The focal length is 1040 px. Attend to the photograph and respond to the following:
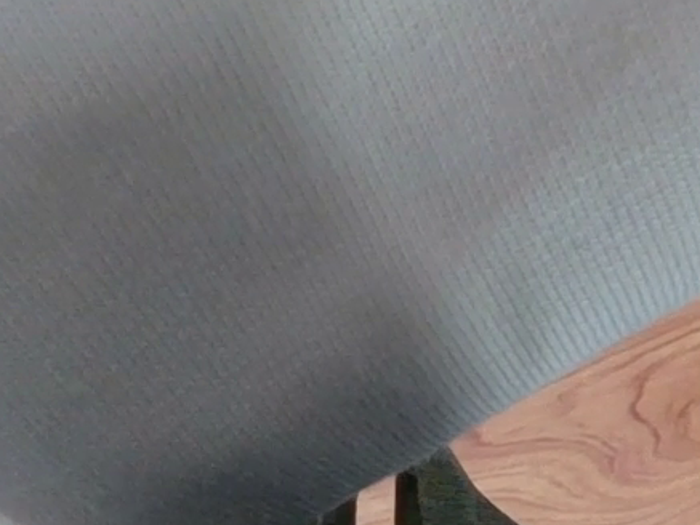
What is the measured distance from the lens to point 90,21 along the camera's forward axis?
0.111 metres

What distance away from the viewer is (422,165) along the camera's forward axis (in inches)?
4.36

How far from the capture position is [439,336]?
4.32 inches

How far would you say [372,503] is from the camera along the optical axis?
201mm

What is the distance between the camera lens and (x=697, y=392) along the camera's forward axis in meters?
0.228

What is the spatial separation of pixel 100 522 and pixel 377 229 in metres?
0.041

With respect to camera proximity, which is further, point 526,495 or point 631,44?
point 526,495

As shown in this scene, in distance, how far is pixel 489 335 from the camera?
11.0 cm

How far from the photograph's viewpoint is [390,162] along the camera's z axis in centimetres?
11.1

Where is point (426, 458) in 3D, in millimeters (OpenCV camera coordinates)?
(8, 21, 111)

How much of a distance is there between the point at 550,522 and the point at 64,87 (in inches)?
6.19

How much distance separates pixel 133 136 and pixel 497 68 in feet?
0.129

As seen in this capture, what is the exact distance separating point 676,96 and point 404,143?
0.030 m

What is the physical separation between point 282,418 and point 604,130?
1.81 inches

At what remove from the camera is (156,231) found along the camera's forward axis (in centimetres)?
11.0

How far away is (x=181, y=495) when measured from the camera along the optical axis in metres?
0.105

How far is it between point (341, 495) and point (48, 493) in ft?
0.099

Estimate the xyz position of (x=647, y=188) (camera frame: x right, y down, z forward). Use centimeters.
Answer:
(3.2, -0.8, 11.1)

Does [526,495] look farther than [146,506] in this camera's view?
Yes

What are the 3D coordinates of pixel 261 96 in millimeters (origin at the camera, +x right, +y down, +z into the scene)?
(-9, -17, 111)
